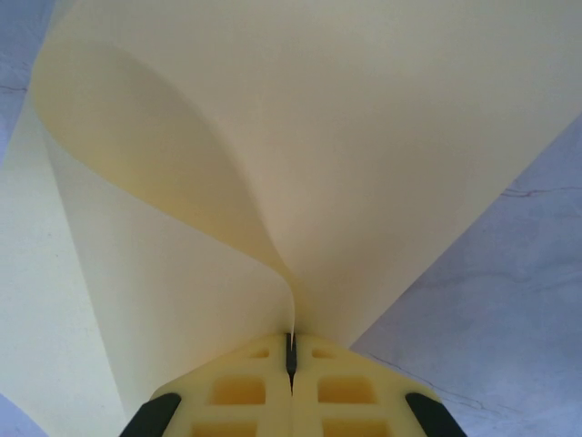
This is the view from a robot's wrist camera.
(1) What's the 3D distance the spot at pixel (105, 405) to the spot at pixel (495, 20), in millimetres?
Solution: Around 143 millimetres.
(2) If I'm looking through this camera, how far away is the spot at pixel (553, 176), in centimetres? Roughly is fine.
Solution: Around 7 centimetres.
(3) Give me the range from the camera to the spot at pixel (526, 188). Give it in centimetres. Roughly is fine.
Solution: Around 7 centimetres.
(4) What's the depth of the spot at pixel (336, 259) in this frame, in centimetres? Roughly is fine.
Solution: Around 8 centimetres.
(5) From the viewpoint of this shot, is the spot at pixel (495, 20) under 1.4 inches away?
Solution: No.
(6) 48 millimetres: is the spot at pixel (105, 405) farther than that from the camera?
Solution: Yes.
